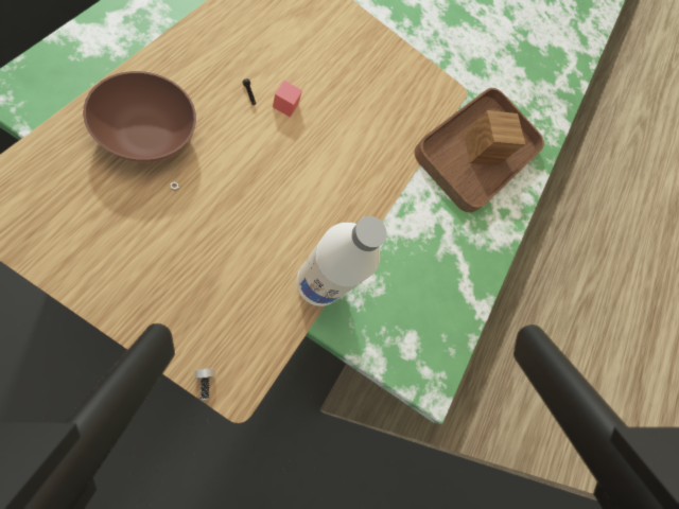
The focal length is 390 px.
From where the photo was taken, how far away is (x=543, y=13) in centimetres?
86.8

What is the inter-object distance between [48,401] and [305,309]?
113.0cm

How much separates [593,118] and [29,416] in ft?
5.611

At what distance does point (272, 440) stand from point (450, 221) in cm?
105.4

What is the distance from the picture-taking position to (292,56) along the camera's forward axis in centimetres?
64.1

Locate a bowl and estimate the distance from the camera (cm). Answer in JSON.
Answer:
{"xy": [139, 116], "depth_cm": 53.5}

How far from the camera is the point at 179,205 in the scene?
519mm

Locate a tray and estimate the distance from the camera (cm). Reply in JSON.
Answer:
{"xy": [453, 156], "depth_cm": 66.9}

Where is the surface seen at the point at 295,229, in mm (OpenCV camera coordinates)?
(-62, -35, 554)

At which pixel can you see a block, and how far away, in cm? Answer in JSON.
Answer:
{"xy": [493, 138], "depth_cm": 61.6}

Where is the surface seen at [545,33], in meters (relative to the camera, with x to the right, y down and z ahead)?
(0.444, -0.476, 0.848)

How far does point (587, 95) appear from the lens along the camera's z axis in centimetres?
100.8

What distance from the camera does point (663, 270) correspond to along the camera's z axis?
45.9cm

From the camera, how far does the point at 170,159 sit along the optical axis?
53.3 cm

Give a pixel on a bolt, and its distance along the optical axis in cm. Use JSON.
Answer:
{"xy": [205, 380], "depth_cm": 45.2}

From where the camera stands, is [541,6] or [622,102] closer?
[622,102]

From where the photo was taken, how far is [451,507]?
4.681 ft

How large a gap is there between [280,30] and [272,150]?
0.745 feet

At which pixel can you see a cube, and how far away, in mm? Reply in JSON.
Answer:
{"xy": [286, 98], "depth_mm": 578}

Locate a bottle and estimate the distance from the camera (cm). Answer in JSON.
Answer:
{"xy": [342, 261], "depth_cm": 38.5}

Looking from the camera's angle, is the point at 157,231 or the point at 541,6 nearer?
the point at 157,231

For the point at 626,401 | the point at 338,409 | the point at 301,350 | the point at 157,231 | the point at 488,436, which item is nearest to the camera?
the point at 626,401

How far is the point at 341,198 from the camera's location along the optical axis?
588 mm
